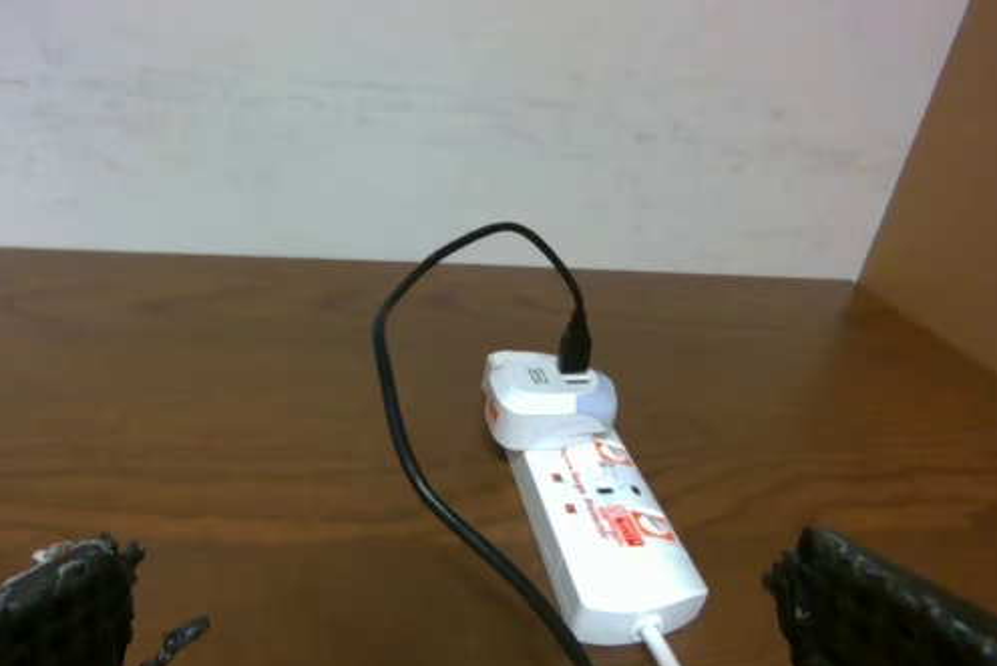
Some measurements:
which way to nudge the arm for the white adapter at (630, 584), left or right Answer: Easy: right.
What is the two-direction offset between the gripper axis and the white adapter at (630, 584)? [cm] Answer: The gripper should go 8.1 centimetres right and 13.6 centimetres down.
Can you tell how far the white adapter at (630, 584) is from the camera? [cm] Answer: It's roughly 28.3 centimetres from the lens.
